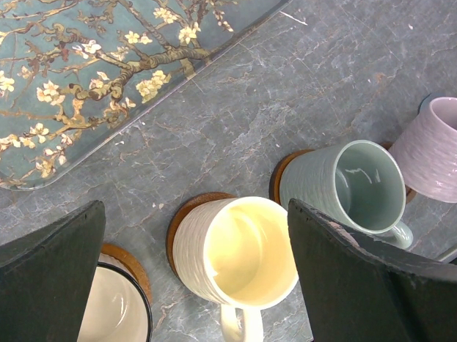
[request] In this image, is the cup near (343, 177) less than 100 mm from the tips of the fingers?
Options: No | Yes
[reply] No
